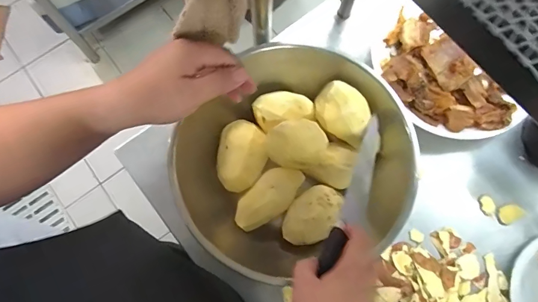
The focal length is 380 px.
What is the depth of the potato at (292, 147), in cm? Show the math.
Endpoints: (264, 144), (328, 144)
Actual size: about 8.3 cm
Apparent size = 328 - 264 = 64 px
Depth = focal length * actual size / apparent size = 380 * 8.3 / 64 = 49.3 cm
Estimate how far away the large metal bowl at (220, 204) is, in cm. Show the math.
Endpoints: (168, 164), (417, 164)
Actual size: about 34.0 cm
Apparent size = 417 - 168 = 249 px
Depth = focal length * actual size / apparent size = 380 * 34.0 / 249 = 51.9 cm
